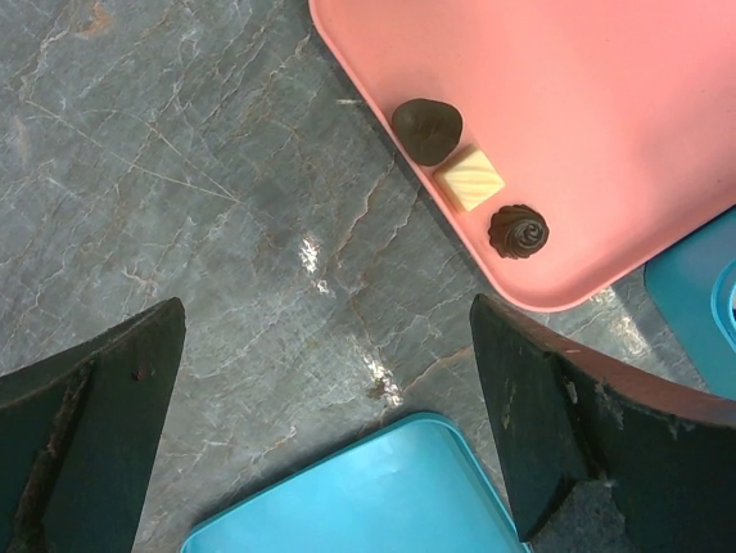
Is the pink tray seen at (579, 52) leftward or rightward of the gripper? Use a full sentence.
Horizontally, the pink tray is offset from the gripper to the right.
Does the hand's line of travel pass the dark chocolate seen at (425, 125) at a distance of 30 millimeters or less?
Nope.
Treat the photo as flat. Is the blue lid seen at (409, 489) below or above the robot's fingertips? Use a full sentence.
In the photo, the blue lid seen at (409, 489) is below the robot's fingertips.
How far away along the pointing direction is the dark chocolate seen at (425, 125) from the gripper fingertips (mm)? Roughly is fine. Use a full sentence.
The axial distance from the jaws to the dark chocolate seen at (425, 125) is 119 millimeters.
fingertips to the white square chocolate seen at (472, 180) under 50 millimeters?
Nope.
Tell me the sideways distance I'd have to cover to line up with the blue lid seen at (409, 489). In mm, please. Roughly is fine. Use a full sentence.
Lining my fingers up with the blue lid seen at (409, 489) takes a sideways move of 46 millimeters right.
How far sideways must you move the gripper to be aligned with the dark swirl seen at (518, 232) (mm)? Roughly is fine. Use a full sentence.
Measured sideways from the fingers, the position of the dark swirl seen at (518, 232) is 94 millimeters right.
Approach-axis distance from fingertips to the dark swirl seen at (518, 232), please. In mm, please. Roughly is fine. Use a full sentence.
Counting only the direction the gripper points, the dark swirl seen at (518, 232) is ahead of the jaw tips by 84 millimeters.
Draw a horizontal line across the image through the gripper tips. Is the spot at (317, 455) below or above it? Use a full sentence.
The spot at (317, 455) appears below the gripper tips in the image.
